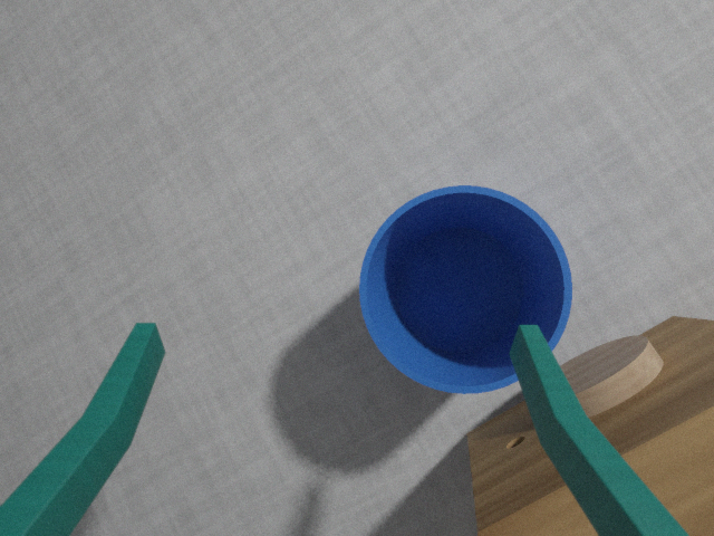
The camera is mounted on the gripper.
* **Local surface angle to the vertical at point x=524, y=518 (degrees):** 89°
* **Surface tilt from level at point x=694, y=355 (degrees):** 90°
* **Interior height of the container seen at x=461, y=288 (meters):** 0.066 m
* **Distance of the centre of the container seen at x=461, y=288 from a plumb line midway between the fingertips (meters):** 0.030 m
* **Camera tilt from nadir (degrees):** 12°
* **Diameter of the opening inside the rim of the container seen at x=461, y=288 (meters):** 0.057 m
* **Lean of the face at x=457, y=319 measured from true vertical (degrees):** 90°
